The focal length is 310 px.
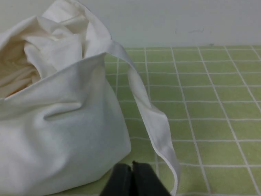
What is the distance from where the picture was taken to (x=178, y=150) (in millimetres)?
331

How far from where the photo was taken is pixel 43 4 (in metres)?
0.509

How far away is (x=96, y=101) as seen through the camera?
264 mm

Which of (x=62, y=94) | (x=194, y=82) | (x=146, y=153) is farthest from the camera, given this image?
(x=194, y=82)

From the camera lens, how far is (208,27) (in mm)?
524

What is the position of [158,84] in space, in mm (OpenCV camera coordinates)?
(39, -19, 436)

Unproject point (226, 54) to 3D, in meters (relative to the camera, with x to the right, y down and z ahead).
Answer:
(0.156, -0.070, 0.518)

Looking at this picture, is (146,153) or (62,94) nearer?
(62,94)

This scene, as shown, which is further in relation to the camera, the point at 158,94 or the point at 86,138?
the point at 158,94

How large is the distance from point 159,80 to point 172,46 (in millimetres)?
120

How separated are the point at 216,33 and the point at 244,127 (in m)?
0.216

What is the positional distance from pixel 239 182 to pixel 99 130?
0.471 ft

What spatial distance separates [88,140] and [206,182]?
12.1 cm

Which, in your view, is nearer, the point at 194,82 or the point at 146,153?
the point at 146,153

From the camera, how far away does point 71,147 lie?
0.251 m

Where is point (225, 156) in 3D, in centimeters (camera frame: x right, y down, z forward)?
(9.8, 6.0, 32.8)

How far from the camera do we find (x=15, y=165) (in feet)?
0.780

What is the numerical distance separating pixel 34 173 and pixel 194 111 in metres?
0.217

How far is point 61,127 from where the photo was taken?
244 mm

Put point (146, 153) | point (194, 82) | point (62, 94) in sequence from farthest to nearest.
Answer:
point (194, 82), point (146, 153), point (62, 94)

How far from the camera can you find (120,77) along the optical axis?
44.8cm

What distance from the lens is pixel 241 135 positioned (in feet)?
1.170

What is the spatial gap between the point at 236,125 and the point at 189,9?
218 millimetres
